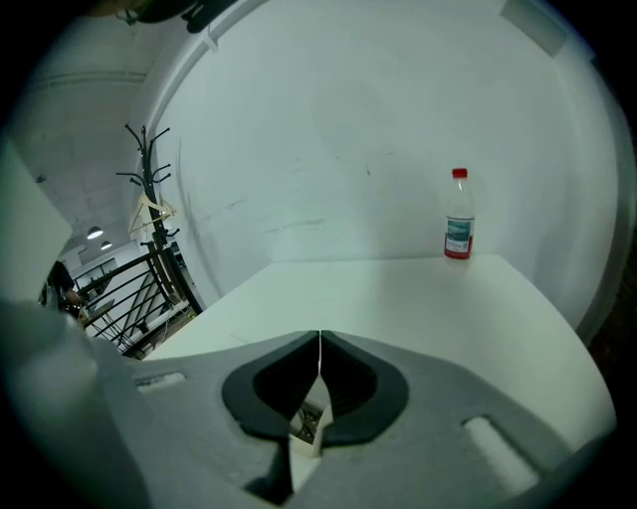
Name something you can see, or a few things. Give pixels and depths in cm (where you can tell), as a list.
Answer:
- bottle [457, 230]: 24.7 cm
- case [311, 423]

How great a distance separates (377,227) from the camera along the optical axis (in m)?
0.42

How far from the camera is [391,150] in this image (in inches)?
12.84

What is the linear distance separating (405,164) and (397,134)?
0.08 m

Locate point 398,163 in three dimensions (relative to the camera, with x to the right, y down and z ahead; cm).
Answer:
(20.9, -23.4, 33.2)

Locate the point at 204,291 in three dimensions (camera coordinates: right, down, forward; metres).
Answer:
(-1.049, 0.359, 1.163)

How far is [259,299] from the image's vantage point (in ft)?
1.27

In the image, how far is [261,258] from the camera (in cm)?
66.1

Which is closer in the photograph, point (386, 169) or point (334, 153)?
point (386, 169)

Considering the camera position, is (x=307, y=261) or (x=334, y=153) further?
(x=307, y=261)

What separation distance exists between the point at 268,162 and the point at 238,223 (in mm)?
315

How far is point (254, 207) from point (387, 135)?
20.76 inches

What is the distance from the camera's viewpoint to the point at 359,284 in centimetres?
35.3

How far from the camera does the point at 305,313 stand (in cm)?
30.3

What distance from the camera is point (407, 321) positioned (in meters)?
0.22

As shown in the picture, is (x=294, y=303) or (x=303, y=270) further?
(x=303, y=270)

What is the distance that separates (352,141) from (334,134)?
0.190 feet

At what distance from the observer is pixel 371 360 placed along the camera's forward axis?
0.213 ft
